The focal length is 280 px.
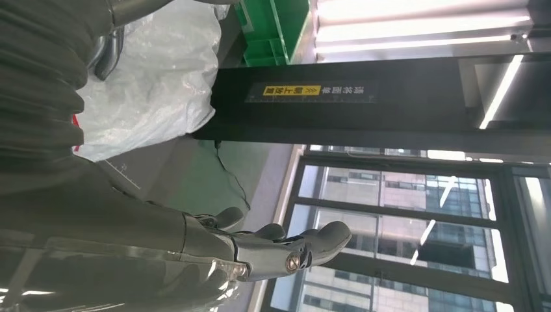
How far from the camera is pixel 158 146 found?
402 millimetres

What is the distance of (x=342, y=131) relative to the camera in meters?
0.36

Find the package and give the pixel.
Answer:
[156,78]

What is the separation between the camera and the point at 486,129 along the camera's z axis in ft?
1.04

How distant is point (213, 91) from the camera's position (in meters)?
0.47
